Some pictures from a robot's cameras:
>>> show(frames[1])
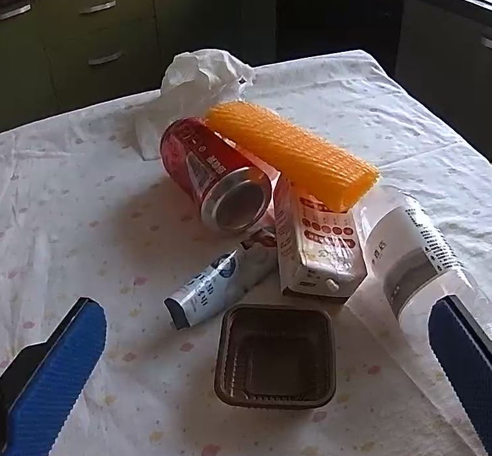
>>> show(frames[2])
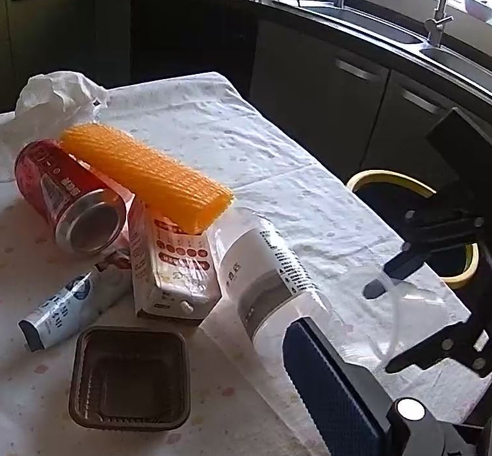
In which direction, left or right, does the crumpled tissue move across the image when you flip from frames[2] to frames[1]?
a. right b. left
a.
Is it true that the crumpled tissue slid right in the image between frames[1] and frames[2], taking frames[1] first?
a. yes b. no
b.
